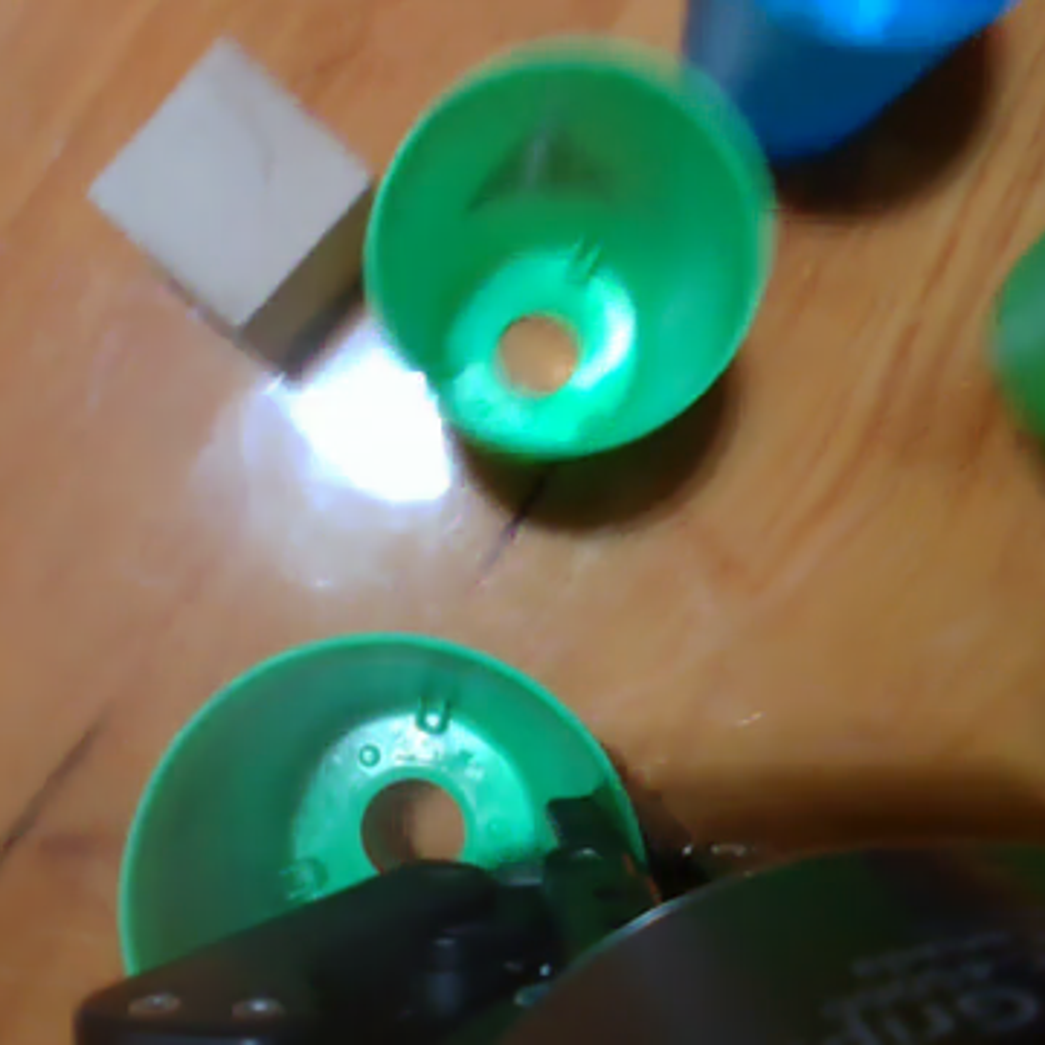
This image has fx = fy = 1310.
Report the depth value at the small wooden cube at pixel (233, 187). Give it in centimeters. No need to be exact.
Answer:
~30 centimeters
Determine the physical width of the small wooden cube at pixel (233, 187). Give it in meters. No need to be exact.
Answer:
~0.07 meters
